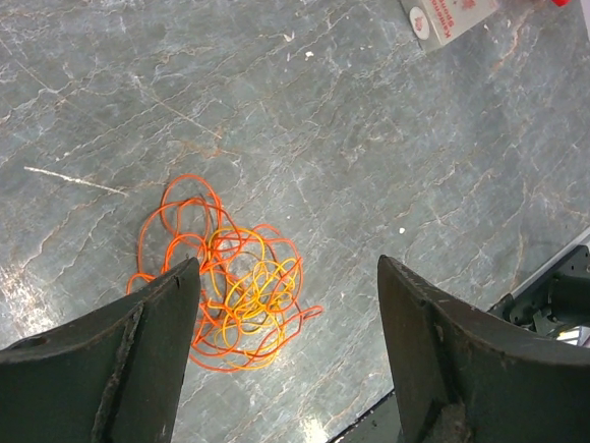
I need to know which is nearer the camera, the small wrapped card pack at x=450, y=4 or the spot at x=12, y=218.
the spot at x=12, y=218
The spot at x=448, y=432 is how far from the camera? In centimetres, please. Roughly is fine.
8 centimetres
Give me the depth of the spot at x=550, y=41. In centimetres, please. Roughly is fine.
55 centimetres
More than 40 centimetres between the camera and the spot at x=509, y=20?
yes
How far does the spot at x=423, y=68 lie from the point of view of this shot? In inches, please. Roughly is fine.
17 inches
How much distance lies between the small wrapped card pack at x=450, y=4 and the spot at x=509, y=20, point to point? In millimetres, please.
146 millimetres
